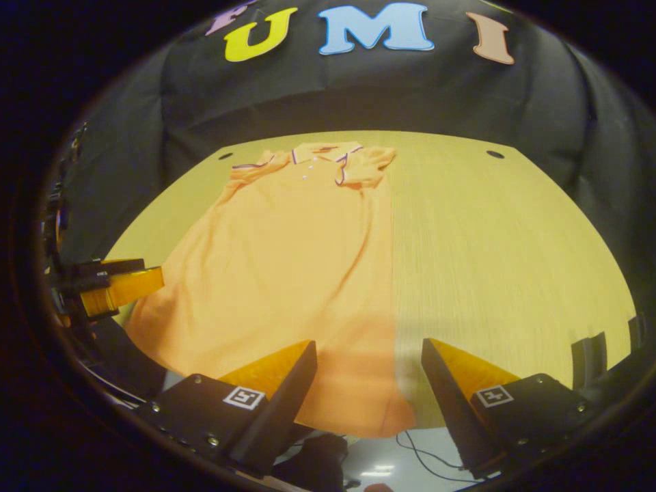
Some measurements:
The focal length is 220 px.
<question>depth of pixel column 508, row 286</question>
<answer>17.1 centimetres.</answer>
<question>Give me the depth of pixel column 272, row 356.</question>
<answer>11.9 centimetres.</answer>
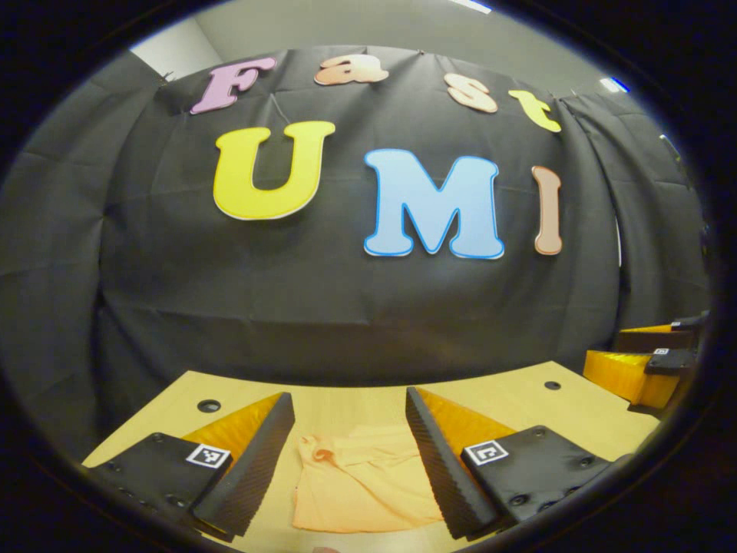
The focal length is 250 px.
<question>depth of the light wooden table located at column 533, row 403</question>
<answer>42.7 centimetres.</answer>
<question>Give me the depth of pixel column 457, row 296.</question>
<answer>58.2 centimetres.</answer>
